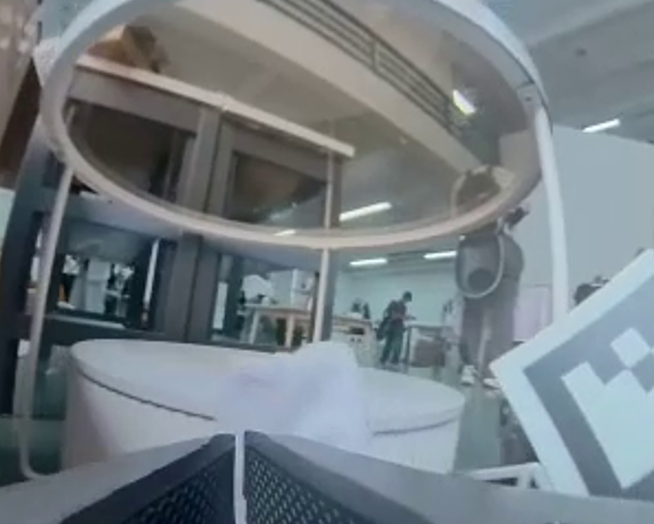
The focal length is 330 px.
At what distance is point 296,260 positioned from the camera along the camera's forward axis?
0.834 meters

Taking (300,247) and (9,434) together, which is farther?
(300,247)

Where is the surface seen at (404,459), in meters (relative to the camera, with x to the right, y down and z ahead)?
(0.059, 0.134, 0.218)

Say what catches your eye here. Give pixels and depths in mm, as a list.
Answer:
- slim white table leg (36, 318): 294 mm

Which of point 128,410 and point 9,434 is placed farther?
point 9,434

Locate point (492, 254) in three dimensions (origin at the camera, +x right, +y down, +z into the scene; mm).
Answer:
(1058, -50, 2151)

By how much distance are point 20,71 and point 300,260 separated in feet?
2.321

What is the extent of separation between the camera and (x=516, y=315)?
2.218 m

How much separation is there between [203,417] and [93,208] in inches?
22.31

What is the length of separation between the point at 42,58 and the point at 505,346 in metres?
2.631

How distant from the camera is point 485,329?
2.237 m

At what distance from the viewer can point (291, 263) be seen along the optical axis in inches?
32.89

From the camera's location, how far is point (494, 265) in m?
2.119

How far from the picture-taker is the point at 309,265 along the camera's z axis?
0.862 metres

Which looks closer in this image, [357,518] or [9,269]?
[357,518]

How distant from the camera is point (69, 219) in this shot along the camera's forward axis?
529mm

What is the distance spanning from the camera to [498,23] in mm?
190

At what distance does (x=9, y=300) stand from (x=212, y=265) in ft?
1.382
